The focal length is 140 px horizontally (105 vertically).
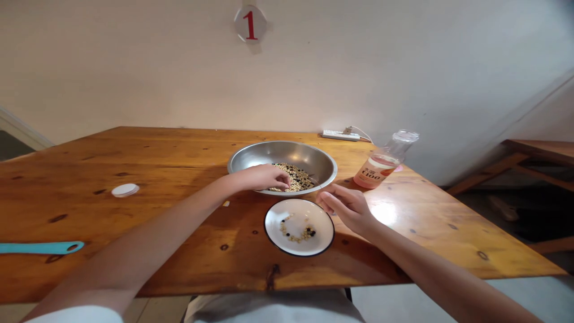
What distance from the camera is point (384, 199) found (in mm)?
348

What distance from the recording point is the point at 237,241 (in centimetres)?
23.6

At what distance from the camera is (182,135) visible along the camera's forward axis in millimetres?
599

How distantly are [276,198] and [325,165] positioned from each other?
0.169 m

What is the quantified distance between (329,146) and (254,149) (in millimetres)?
350

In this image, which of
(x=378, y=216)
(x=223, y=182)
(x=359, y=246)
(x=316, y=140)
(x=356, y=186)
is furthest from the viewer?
(x=316, y=140)

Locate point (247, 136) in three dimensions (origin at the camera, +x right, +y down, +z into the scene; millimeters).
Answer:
(-153, -151, 629)

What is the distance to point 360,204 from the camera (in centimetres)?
19.5

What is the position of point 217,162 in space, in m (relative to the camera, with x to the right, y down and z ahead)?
(-0.198, 0.002, 0.435)

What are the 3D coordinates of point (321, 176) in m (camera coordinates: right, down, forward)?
(0.108, 0.050, 0.374)

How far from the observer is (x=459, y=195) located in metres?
1.194

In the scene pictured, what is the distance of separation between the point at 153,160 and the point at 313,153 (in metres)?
0.475

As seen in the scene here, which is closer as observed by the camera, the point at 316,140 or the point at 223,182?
the point at 223,182

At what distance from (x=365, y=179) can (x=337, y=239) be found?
20.3cm

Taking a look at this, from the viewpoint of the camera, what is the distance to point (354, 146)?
23.96 inches

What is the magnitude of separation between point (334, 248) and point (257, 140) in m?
0.527

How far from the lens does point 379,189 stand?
1.230 ft

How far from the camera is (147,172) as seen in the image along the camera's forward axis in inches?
14.67

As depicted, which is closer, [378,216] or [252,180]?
[252,180]

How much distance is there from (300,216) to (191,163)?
36.8cm

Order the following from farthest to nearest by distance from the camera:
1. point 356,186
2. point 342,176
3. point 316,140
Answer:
point 316,140, point 342,176, point 356,186

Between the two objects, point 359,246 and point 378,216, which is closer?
point 359,246

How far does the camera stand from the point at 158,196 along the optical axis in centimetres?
30.8
